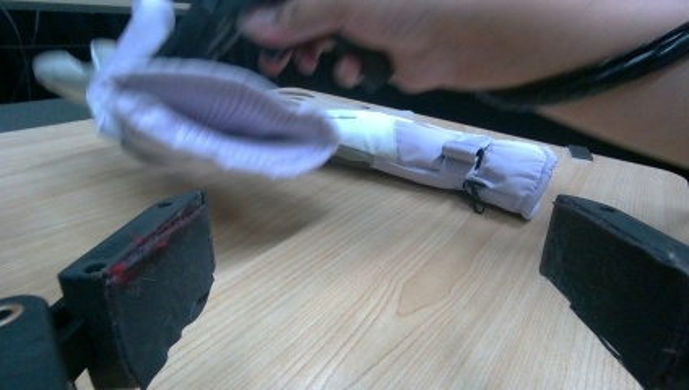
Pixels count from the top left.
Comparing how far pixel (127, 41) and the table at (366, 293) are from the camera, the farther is pixel (127, 41).
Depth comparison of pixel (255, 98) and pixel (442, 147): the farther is pixel (442, 147).
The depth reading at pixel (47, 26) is 111 cm.
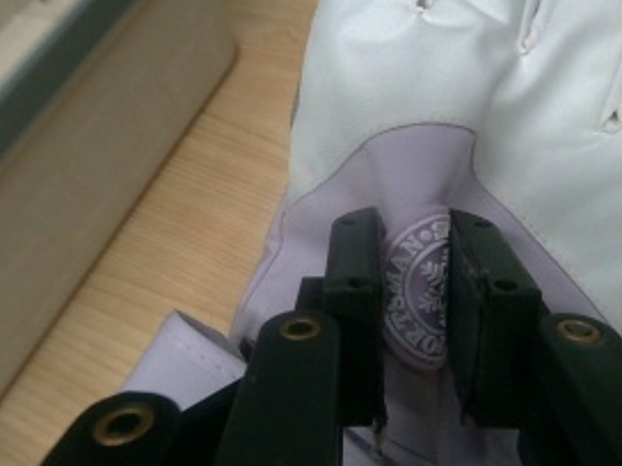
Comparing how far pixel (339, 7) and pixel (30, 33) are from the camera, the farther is pixel (30, 33).
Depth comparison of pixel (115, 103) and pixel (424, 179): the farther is pixel (115, 103).
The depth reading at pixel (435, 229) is 10 cm.
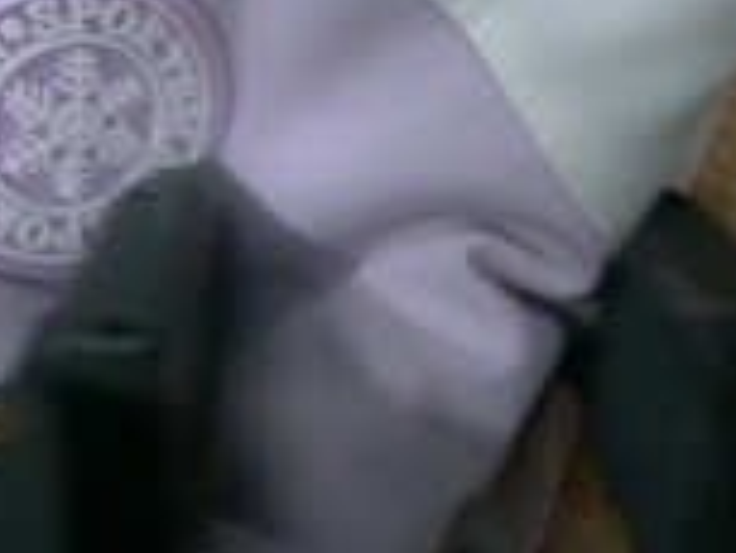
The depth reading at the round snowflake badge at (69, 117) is 9 cm.
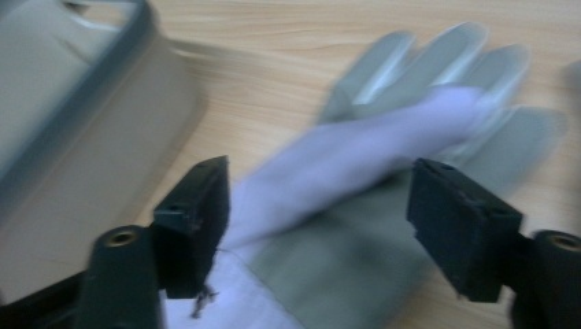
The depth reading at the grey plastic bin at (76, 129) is 15 cm.
